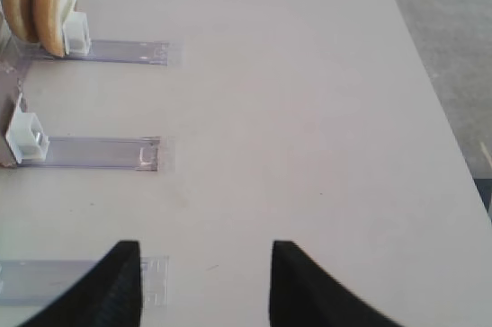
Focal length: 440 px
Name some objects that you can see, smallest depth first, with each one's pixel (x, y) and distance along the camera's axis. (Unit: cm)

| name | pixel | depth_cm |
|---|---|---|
| white plastic block | [25, 136] | 37.0 |
| clear plastic strip | [20, 54] | 48.4 |

